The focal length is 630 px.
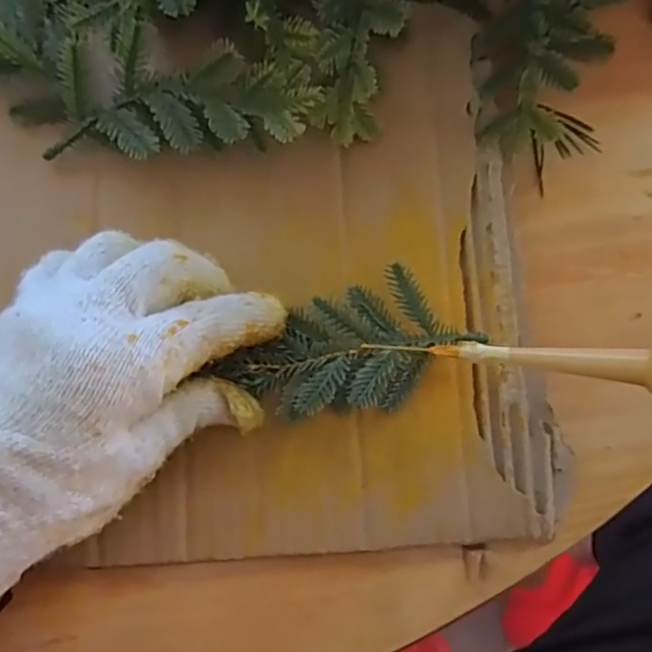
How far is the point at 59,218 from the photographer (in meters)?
0.29

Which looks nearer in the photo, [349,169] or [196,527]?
[196,527]

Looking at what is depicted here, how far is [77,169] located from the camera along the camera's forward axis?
297mm

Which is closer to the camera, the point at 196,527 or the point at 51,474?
the point at 51,474

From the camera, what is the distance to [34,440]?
0.642 feet

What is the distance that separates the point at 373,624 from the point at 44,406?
159mm

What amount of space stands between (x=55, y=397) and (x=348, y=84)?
0.18 m

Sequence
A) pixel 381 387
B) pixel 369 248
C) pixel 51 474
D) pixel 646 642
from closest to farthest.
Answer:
pixel 51 474 → pixel 381 387 → pixel 369 248 → pixel 646 642

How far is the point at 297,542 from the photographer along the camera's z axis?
256 mm

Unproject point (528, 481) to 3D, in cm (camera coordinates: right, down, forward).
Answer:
(8.7, 6.7, 26.3)

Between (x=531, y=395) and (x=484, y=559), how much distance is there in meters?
0.07

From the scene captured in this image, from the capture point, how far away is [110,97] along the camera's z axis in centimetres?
29.5

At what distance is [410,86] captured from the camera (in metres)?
0.31

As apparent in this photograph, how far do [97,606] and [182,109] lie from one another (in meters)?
0.21

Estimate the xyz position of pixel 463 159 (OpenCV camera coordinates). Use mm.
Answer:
(64, -76, 299)

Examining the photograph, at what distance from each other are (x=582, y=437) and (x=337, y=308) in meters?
0.12

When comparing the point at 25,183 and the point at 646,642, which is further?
the point at 646,642

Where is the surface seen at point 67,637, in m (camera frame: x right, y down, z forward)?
(-0.108, 0.130, 0.250)

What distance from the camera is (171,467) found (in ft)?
0.86

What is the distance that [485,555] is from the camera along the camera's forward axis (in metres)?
0.26

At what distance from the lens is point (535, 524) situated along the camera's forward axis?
0.850 ft

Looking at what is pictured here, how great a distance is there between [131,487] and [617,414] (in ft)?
0.69

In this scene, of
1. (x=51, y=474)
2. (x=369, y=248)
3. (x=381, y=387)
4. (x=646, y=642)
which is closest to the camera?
(x=51, y=474)
